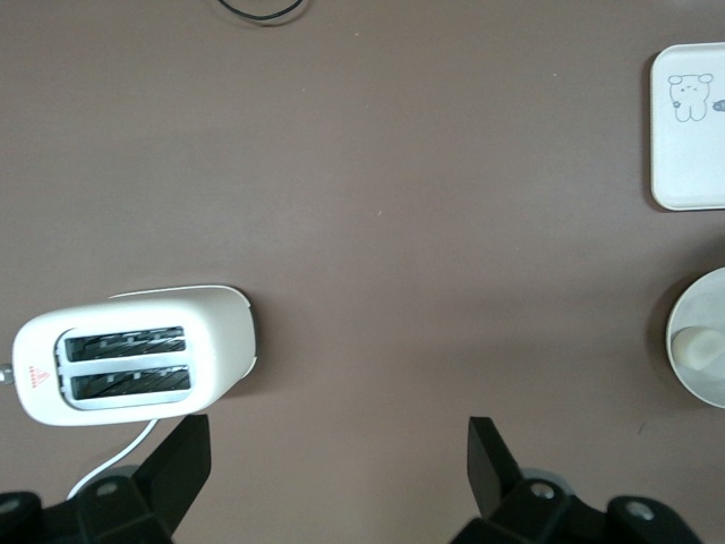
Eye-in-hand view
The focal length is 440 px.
Pixel x=365, y=249 is at a depth of 61 centimeters.
From the lens, pixel x=282, y=407 is about 62 centimeters away.
Pixel x=170, y=18 appears at a camera distance of 59 centimeters.
Relative to the camera, pixel x=13, y=388 sits at a depth of 61 centimeters.
Pixel x=559, y=43 appears at a camera distance of 59 centimeters.
